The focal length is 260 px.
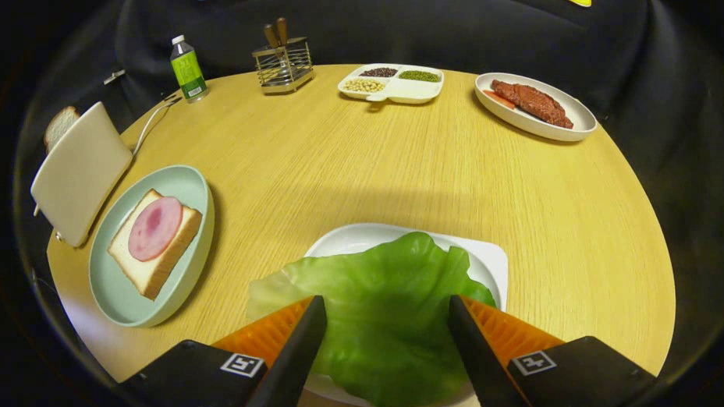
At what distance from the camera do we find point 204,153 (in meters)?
0.307

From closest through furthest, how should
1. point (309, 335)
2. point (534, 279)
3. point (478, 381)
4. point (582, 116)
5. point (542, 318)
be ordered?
point (478, 381) → point (309, 335) → point (542, 318) → point (534, 279) → point (582, 116)

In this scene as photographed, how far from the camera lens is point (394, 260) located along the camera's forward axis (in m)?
0.151

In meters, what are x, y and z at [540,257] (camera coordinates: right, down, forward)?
(0.142, 0.051, 0.165)

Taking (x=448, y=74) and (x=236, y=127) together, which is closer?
(x=236, y=127)

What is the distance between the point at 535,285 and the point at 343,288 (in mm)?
140

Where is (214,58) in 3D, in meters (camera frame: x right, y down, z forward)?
(-0.471, -0.500, 0.563)

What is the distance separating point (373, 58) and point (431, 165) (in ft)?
1.434

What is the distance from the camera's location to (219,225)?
220mm

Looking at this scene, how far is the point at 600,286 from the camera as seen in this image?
0.435 feet

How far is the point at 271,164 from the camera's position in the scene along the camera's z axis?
10.79 inches

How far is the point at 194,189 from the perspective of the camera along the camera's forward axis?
0.758 ft

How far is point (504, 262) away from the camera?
0.157 m

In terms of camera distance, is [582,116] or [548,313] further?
[582,116]

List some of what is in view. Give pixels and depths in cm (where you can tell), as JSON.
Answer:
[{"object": "pale green plate", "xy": [194, 193], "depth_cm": 22.9}, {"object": "cream toaster", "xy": [81, 170]}, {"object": "green bottle", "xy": [187, 69]}, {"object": "big green lettuce leaf", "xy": [385, 310], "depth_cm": 13.6}, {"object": "bread slice", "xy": [187, 228], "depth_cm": 19.4}, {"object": "cable", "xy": [142, 133]}]

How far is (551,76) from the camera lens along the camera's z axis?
0.412 metres

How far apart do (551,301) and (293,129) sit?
0.354m

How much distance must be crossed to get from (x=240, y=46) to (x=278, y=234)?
2.223 ft
